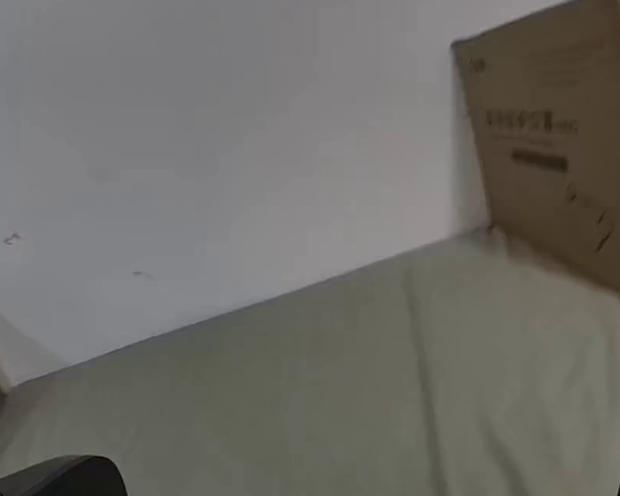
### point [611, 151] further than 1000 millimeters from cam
No.

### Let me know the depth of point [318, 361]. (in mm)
Around 735 millimeters.

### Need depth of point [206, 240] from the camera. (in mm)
Around 1065 millimeters.

